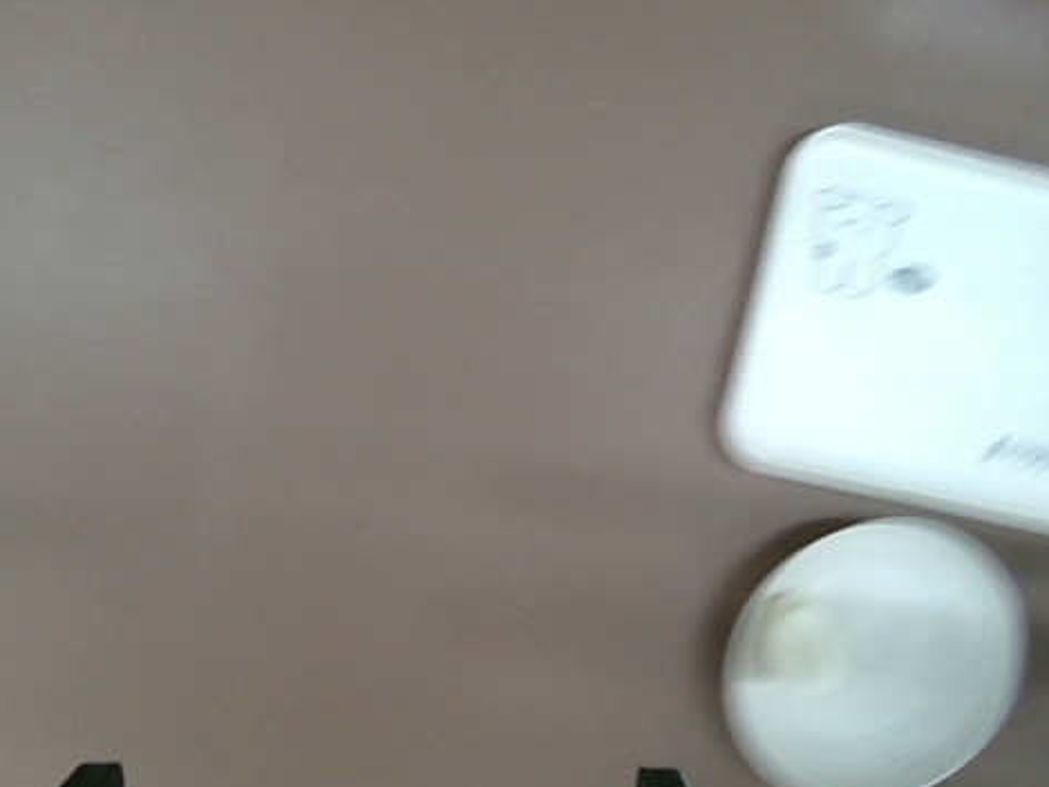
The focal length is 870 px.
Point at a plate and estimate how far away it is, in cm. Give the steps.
Pixel: (922, 694)
Edges: (732, 734), (1017, 592)
Span in pixels = √((1017 − 732)² + (734 − 592)²) = 318 px
True span ≈ 22.3 cm
Distance from the camera = focal length × true span ÷ span in pixels = 870 × 22.3 ÷ 318 = 61.0 cm
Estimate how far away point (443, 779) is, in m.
0.591
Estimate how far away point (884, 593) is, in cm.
58.8
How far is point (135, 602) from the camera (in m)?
0.557
